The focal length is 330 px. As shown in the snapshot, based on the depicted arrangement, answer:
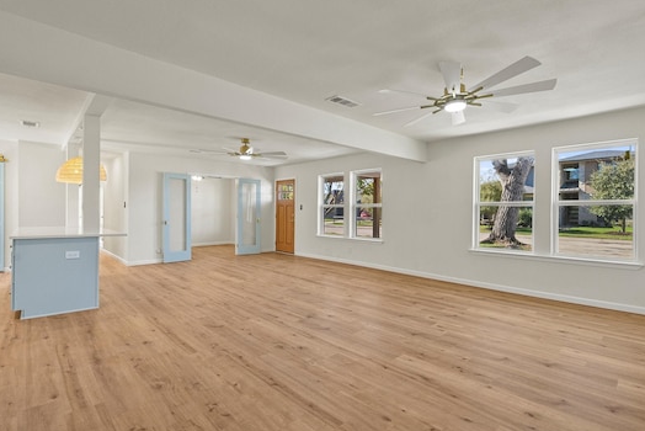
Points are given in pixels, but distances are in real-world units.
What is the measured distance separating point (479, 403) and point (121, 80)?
12.2 feet

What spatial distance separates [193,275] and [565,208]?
258 inches

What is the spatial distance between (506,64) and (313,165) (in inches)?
250

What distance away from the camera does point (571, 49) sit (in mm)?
2608

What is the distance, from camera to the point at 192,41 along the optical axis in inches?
107

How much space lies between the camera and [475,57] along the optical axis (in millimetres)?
2787

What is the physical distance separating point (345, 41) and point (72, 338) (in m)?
3.85

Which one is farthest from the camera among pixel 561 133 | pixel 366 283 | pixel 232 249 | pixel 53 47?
pixel 232 249

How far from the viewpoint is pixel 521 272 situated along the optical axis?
16.5ft

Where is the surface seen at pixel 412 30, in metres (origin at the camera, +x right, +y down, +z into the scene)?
(0.68, -1.37, 2.42)

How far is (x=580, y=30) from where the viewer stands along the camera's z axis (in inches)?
91.8

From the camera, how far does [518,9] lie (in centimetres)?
212

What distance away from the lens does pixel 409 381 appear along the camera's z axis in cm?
250

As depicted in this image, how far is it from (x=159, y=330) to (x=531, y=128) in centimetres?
573

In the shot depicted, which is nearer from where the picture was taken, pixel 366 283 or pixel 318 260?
pixel 366 283

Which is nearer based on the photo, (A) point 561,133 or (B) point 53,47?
(B) point 53,47

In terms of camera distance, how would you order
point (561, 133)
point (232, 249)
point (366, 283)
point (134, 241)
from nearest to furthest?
point (561, 133), point (366, 283), point (134, 241), point (232, 249)

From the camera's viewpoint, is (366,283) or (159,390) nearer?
(159,390)

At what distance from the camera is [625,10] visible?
2.08 metres

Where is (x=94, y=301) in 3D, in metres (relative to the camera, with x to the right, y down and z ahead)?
(-2.96, 1.12, 4.52)

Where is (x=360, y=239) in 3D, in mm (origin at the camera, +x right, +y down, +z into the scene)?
(900, 563, 7682)

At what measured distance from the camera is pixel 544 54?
8.87 ft

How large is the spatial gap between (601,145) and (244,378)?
5.24m
